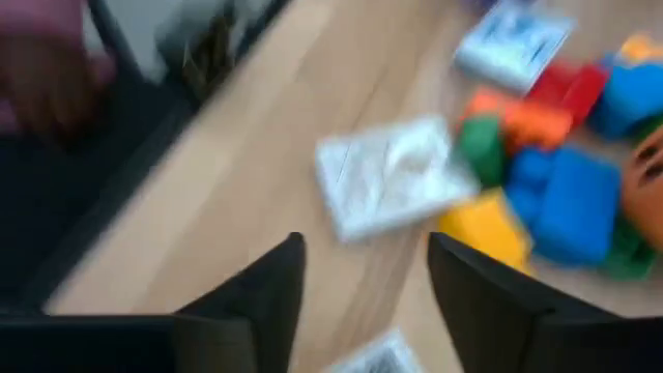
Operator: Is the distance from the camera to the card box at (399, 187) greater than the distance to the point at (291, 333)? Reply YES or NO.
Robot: YES.
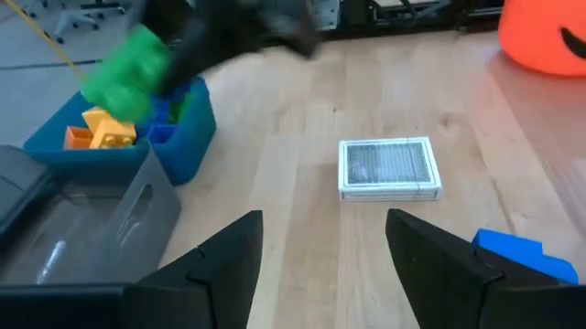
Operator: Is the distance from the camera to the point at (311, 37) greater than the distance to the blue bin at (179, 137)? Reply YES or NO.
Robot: NO.
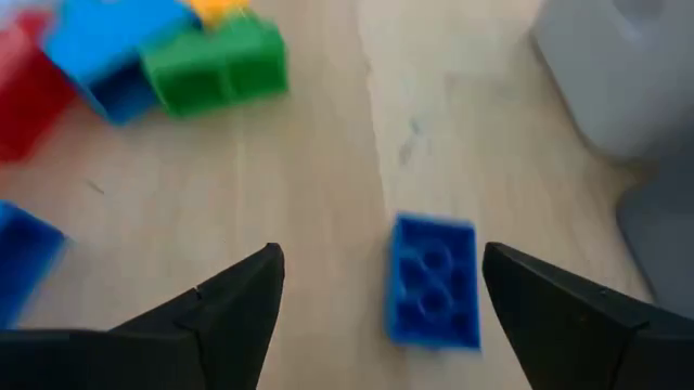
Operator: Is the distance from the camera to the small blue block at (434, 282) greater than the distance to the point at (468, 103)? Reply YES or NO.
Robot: NO.
